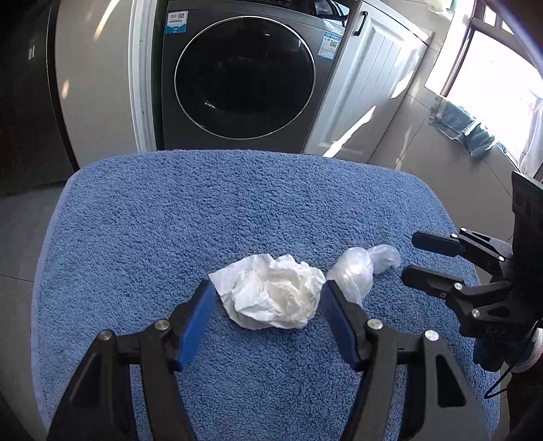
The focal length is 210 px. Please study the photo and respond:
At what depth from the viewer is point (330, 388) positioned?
0.113m

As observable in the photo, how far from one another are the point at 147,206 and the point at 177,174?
50mm

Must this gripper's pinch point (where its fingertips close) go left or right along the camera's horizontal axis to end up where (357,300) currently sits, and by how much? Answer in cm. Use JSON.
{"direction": "right", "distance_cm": 6.1}

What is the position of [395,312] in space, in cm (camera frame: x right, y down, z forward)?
(11.9, 7.9, 15.8)

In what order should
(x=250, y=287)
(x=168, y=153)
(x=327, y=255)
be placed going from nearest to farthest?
(x=250, y=287) → (x=327, y=255) → (x=168, y=153)

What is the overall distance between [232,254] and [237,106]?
0.665 m

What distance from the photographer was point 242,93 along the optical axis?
60.4cm

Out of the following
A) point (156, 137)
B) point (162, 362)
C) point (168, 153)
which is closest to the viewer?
point (162, 362)

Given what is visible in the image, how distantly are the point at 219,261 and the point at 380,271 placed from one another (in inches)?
5.66

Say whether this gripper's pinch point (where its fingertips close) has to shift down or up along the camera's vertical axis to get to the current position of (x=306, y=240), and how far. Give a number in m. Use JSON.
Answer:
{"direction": "up", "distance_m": 0.025}

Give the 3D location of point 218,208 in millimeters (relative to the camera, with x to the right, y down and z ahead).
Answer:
(-45, -18, 183)

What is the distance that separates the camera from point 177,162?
0.206 metres

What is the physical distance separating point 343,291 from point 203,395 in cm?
11.8

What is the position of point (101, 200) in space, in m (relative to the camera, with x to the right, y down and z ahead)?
(-0.165, -0.027, 0.156)

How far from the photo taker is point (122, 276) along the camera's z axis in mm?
126

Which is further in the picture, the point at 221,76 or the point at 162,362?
the point at 221,76

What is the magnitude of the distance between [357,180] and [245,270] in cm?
20.1

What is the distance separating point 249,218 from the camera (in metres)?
0.183

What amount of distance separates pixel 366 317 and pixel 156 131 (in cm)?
89.4

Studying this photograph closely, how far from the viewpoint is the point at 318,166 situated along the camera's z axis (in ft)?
0.836

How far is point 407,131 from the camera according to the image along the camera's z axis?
2.418 ft

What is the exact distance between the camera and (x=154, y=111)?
2.013 ft

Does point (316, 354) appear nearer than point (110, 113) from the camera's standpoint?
Yes

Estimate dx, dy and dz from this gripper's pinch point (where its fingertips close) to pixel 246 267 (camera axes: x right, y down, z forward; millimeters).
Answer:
(-15, -8, 12)

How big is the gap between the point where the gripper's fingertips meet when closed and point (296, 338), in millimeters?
46

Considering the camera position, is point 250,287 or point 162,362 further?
point 250,287

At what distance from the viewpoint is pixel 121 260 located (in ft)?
0.438
